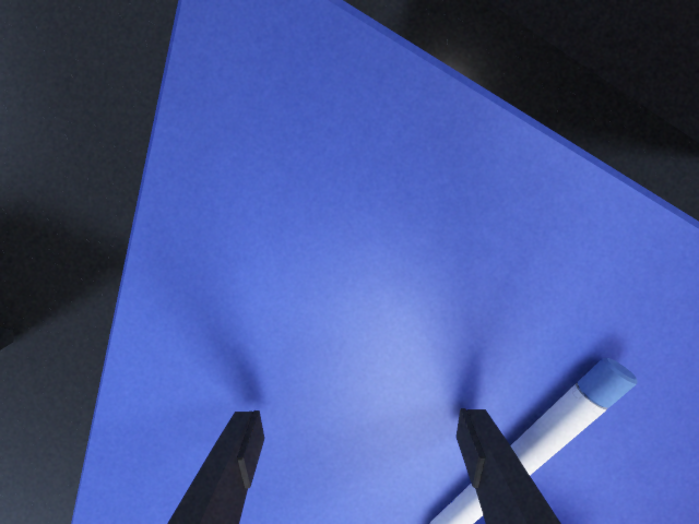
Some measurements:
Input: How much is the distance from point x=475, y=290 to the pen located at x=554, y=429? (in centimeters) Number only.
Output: 6.3
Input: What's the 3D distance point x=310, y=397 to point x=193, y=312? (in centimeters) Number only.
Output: 5.7
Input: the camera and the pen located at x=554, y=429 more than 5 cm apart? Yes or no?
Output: yes
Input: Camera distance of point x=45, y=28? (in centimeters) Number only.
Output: 80.2
